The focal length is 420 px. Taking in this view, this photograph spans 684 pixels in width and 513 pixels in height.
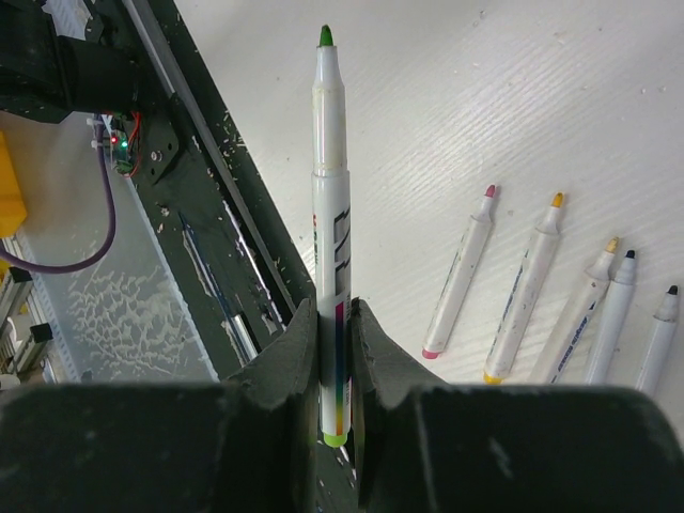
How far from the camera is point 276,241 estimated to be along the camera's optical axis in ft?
1.146

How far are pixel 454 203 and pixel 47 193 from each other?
60.8 cm

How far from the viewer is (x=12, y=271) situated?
2.213 feet

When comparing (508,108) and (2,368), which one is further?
(2,368)

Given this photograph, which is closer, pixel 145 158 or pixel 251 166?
pixel 251 166

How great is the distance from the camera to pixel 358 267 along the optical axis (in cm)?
29.0

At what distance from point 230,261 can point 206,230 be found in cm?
3.9

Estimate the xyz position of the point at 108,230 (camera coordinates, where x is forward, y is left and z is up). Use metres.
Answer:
(0.459, 0.259, 0.031)

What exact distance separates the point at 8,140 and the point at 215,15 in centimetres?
53.3

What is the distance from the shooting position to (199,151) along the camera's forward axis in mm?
371

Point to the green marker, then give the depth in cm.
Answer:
(329, 213), 10.8 cm

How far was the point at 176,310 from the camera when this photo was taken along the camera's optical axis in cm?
43.3

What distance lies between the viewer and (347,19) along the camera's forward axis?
0.265m

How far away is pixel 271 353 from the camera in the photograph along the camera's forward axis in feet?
0.312

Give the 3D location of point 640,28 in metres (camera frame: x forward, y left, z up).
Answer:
(0.180, -0.130, 0.100)

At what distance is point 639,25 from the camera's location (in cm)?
18.0

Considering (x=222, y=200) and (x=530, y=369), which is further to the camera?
(x=222, y=200)

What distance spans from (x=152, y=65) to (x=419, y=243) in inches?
12.35
